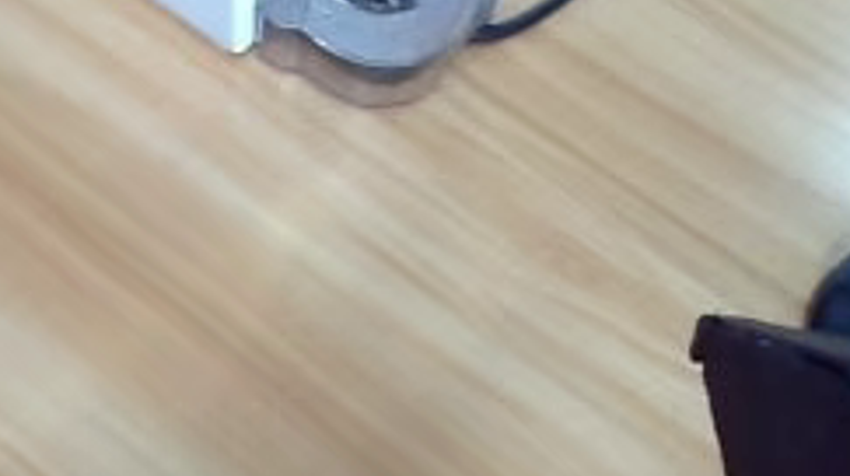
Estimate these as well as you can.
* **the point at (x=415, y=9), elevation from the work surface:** 0.049 m
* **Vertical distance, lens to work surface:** 0.340 m
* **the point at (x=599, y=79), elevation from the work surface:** 0.000 m
